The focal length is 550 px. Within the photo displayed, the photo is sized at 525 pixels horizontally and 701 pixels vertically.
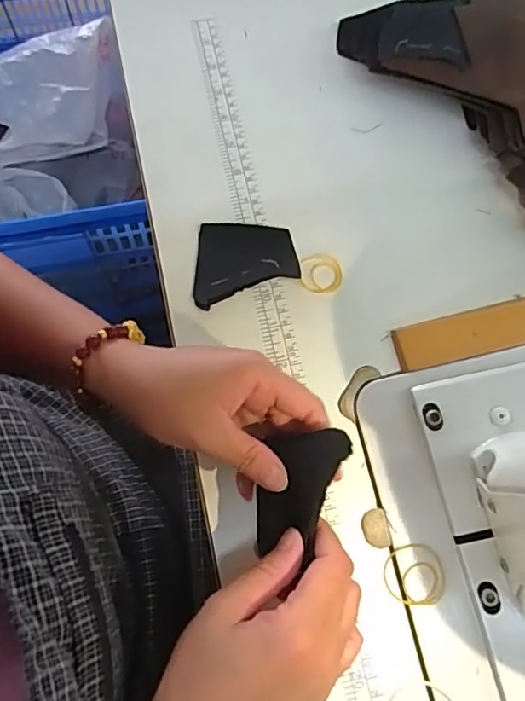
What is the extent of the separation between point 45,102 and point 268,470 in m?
0.604

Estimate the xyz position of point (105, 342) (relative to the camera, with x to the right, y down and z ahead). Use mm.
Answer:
(-89, -5, 308)

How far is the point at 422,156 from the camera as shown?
43.5 centimetres

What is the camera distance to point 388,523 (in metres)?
0.355

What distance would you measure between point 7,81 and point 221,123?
0.388 m

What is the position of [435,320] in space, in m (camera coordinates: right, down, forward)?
(0.124, -0.022, 0.391)

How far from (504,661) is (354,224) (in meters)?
0.305

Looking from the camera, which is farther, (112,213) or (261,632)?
(112,213)

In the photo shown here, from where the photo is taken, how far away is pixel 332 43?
46.2 cm

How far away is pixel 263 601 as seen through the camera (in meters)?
0.275

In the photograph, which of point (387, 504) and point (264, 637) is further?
point (387, 504)

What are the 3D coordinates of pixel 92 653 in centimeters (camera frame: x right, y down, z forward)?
(-7.1, 12.6, 22.7)

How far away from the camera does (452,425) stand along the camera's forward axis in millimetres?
359

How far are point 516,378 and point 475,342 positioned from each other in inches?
1.41

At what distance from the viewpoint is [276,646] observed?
0.251 meters

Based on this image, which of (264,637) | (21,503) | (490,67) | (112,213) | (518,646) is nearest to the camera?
(21,503)

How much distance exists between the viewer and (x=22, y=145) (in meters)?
0.738

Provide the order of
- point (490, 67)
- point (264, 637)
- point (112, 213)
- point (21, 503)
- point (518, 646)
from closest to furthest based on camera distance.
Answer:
point (21, 503)
point (264, 637)
point (518, 646)
point (490, 67)
point (112, 213)

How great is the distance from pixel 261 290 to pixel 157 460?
207mm

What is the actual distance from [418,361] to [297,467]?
5.17 inches

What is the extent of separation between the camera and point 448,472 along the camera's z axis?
353mm

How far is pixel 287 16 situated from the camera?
0.472 m

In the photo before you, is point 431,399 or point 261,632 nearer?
point 261,632
